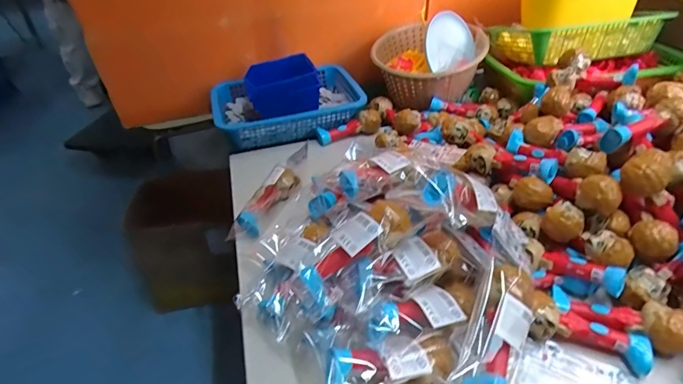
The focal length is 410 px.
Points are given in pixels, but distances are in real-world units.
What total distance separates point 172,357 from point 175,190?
0.656 m

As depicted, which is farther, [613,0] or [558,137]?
[613,0]

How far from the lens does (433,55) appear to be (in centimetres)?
77.6

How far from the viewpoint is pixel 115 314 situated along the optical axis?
1.408 metres

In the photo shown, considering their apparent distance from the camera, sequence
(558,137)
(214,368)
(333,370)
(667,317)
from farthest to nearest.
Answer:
1. (214,368)
2. (558,137)
3. (667,317)
4. (333,370)

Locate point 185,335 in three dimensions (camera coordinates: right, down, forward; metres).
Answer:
(-0.574, 0.529, 1.495)

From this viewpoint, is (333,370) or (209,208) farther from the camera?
(209,208)

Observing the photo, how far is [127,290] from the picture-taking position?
137.3 cm

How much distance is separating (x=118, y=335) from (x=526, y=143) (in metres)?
1.479

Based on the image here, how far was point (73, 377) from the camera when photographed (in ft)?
4.760

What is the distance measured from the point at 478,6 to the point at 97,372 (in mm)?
1706

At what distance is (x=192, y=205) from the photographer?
1359 mm

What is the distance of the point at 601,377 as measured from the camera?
39.6 cm

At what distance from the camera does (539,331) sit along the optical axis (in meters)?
0.413

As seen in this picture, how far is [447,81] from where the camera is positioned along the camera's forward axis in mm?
766

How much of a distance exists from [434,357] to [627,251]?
24.9 centimetres

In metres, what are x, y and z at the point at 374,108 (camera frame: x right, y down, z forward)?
(0.064, -0.164, 0.799)

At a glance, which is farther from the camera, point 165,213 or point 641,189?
point 165,213

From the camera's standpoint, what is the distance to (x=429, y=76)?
0.752 meters

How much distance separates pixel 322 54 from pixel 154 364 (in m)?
1.264

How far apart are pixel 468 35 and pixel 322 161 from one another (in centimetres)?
41.2

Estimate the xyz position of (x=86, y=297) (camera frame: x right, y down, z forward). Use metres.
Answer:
(-0.888, 0.367, 1.413)

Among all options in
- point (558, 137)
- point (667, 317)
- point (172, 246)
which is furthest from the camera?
point (172, 246)
